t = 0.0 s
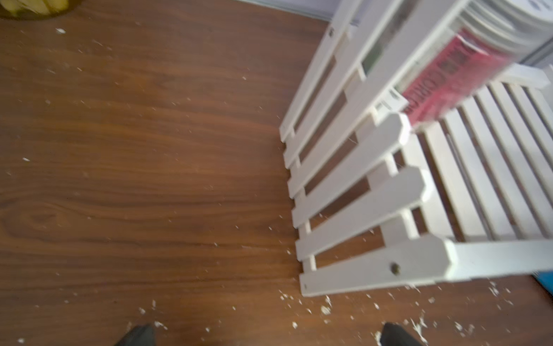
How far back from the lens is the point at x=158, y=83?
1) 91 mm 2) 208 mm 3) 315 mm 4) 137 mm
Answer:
3
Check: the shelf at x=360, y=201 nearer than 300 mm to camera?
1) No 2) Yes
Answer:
2
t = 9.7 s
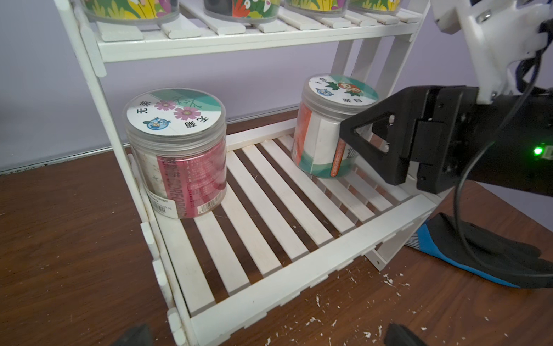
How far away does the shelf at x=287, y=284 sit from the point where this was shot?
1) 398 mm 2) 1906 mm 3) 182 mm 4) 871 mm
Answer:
3
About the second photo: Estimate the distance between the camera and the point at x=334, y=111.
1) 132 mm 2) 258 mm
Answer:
2
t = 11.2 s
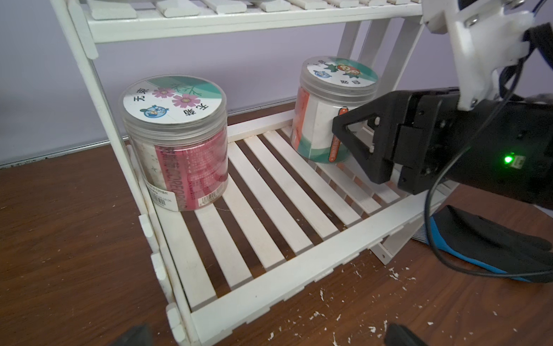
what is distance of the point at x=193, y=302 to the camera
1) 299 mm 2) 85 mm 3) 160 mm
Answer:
3
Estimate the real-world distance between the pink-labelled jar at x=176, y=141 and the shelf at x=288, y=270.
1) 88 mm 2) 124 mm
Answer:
2
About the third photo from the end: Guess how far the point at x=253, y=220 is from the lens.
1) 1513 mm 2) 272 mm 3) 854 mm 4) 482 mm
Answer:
2
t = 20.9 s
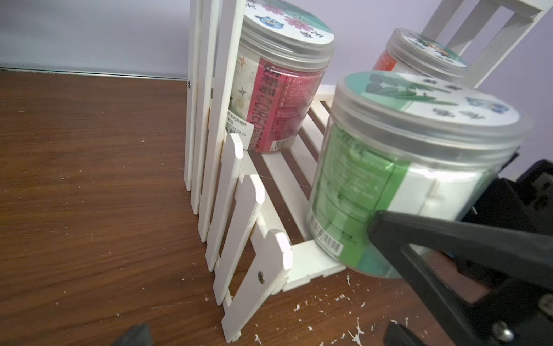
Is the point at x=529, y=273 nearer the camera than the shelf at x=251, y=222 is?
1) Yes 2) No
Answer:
1
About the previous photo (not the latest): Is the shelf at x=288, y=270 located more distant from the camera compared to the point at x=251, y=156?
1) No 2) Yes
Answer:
1
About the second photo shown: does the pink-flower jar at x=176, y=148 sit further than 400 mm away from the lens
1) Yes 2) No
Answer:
2
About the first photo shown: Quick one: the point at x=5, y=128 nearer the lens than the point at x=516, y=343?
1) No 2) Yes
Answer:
2
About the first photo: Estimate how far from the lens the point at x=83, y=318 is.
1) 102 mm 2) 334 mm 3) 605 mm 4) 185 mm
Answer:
4
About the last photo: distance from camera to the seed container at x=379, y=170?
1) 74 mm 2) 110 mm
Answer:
2
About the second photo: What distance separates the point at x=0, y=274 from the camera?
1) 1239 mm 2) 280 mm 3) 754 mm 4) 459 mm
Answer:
2
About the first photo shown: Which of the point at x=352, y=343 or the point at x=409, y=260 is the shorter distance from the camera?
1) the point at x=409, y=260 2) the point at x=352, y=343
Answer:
1
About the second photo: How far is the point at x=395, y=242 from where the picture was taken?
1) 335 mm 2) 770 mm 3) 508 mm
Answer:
1
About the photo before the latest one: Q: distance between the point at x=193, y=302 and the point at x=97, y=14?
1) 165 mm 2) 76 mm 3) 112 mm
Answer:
1
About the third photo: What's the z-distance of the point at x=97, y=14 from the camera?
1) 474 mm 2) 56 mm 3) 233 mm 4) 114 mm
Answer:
4
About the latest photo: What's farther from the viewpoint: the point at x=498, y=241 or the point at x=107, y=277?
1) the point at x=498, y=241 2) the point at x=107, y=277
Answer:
2
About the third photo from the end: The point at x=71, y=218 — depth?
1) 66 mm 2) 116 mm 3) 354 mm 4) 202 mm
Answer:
3
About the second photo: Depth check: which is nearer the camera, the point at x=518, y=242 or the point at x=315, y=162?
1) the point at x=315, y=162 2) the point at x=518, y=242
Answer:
1
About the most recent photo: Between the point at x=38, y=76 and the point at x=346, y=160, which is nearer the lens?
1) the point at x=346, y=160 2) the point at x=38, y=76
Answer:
1
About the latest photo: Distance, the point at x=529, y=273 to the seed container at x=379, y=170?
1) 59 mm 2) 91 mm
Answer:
1
